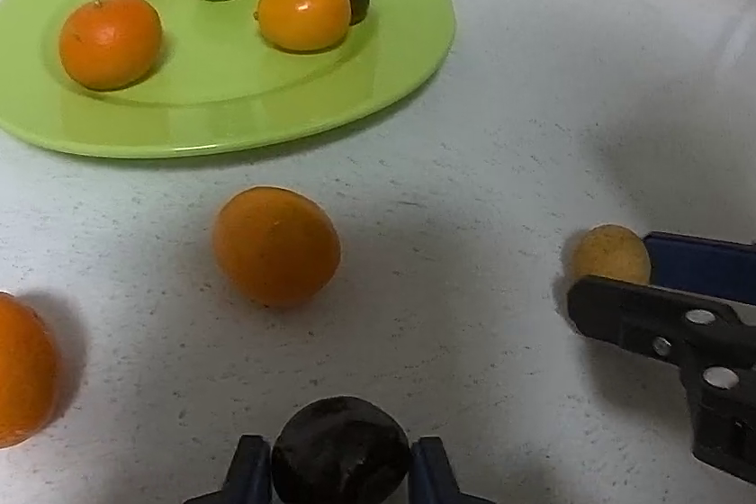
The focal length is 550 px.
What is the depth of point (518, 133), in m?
0.20
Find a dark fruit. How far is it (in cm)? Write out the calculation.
Location: (337, 458)
Endpoints: (292, 416), (379, 502)
Size in pixels = √((379 - 292)² + (502 - 416)²) = 122 px
Real size ≈ 2.6 cm
Depth = focal length × real size / size in pixels = 550 × 2.6 / 122 = 11.7 cm
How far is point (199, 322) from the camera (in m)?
0.15
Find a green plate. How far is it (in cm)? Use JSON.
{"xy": [222, 89], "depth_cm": 19.4}
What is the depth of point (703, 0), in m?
0.35
